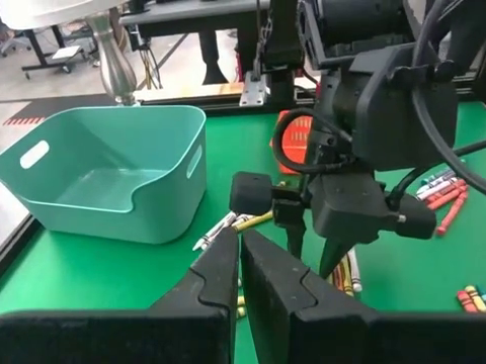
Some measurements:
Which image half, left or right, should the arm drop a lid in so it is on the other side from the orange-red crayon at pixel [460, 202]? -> left
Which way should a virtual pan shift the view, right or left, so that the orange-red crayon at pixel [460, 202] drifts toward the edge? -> left
